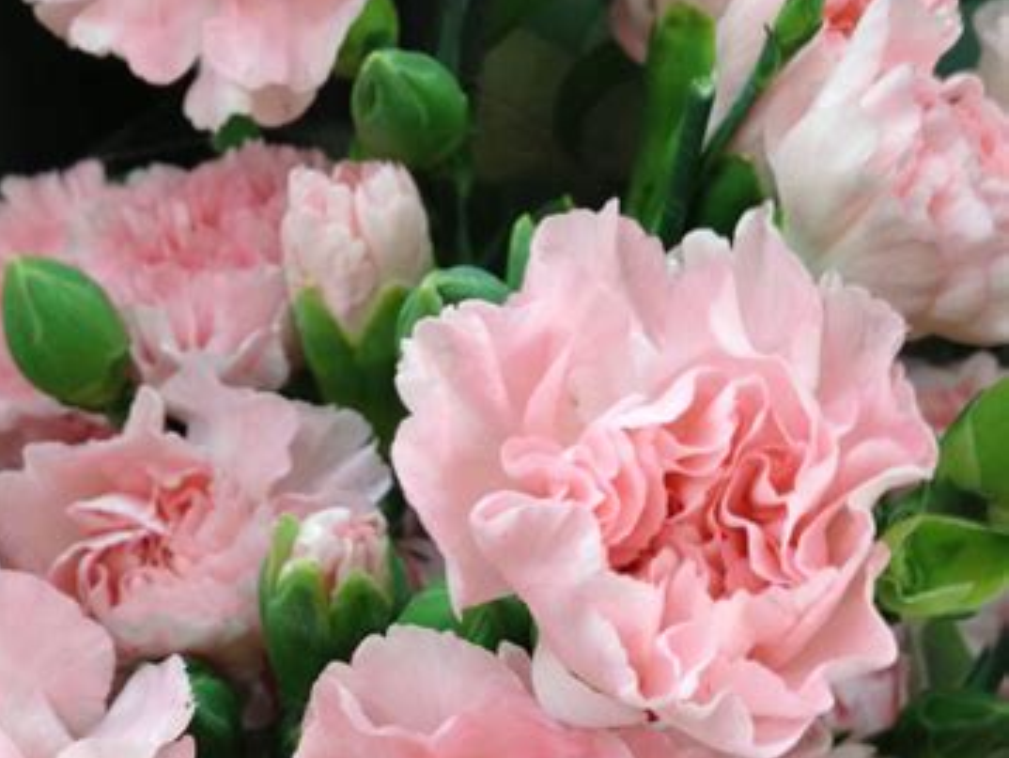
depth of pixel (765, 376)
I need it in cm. 30.9cm
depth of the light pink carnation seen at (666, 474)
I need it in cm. 31.1cm
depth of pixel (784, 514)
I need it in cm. 30.7cm
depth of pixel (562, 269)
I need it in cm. 31.2cm
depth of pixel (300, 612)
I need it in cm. 34.0cm
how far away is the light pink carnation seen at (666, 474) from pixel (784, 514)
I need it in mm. 12mm
